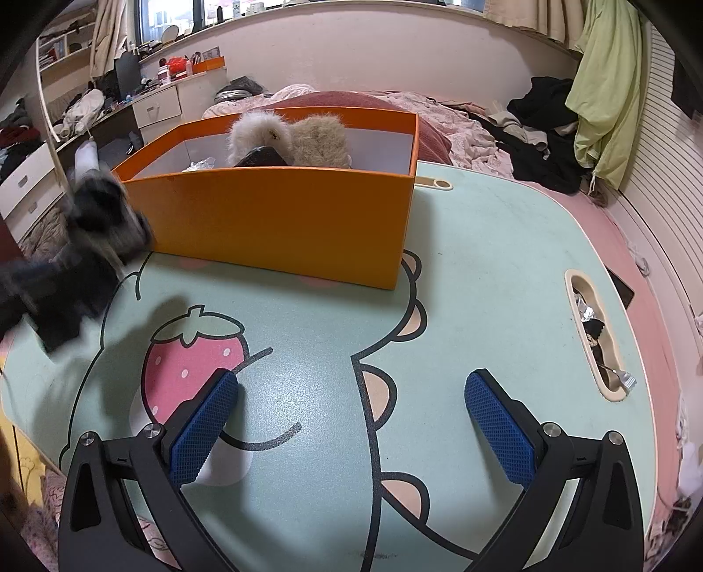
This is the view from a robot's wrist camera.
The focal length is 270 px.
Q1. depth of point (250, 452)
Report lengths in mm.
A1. Close to 94 millimetres.

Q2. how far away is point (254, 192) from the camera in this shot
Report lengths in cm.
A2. It's about 12.3 centimetres away.

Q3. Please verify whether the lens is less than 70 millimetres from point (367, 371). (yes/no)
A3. no

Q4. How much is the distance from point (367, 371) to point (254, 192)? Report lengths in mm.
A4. ~104 millimetres

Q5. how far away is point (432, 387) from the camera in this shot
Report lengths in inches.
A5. Its depth is about 4.5 inches.

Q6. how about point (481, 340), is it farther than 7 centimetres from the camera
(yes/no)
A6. yes

